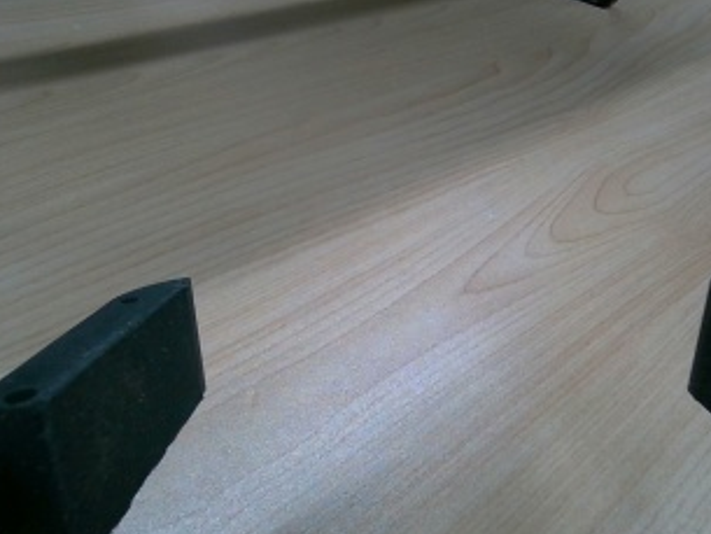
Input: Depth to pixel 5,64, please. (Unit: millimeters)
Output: 243 millimeters
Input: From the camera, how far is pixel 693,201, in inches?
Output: 7.1 inches
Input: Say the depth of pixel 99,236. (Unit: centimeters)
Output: 15.9 centimeters
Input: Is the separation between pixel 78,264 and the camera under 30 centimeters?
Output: Yes
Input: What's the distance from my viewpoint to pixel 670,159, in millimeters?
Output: 201 millimeters
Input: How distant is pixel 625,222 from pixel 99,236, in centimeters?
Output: 17.2 centimeters
